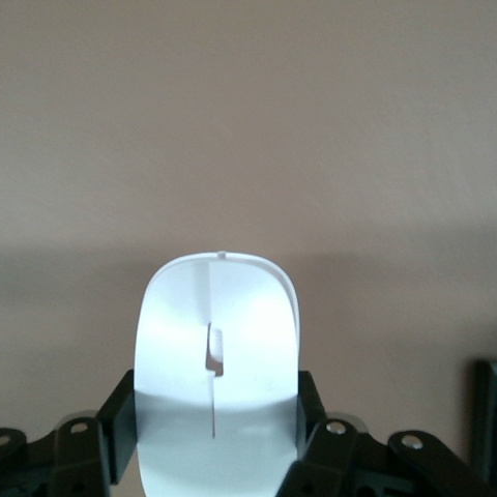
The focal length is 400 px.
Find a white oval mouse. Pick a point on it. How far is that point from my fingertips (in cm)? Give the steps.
Where the fingertips would meet: at (218, 404), depth ≈ 16.4 cm
White oval mouse: at (217, 330), depth ≈ 13.7 cm
Forward = object depth - fingertip depth = 13.7 - 16.4 = -2.7 cm
Right of the fingertips ≈ 0.2 cm
Down from the fingertips ≈ -3.6 cm
Total distance = √(forward² + right² + down²) = √((-2.7)² + 0.2² + (-3.6)²) = 4.5 cm
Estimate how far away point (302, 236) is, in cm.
21.1
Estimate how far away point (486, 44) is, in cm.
19.8
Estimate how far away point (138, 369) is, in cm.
14.2
